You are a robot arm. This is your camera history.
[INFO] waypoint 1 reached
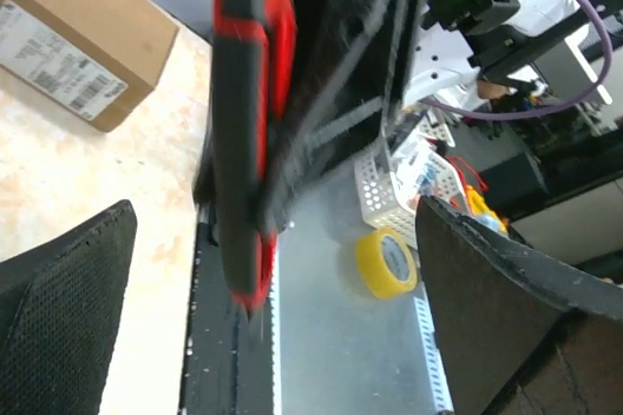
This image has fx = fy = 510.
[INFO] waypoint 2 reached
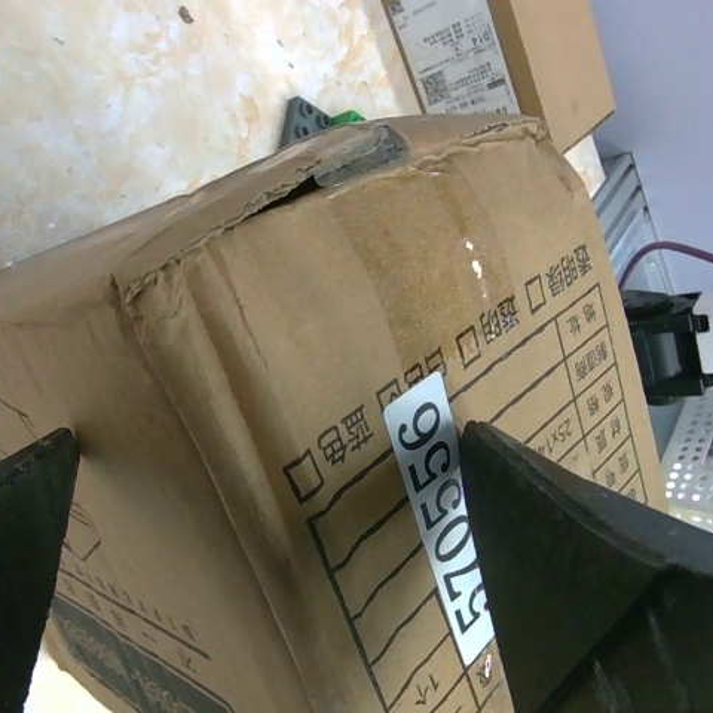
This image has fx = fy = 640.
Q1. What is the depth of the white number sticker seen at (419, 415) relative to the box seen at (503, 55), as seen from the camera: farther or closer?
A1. closer

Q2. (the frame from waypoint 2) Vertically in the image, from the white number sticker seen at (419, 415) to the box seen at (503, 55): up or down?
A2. up

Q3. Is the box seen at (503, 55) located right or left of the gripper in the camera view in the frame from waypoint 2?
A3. right

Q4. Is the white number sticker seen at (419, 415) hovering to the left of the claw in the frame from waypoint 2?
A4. no

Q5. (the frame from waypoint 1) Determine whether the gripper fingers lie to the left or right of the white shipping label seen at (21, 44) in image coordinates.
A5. right

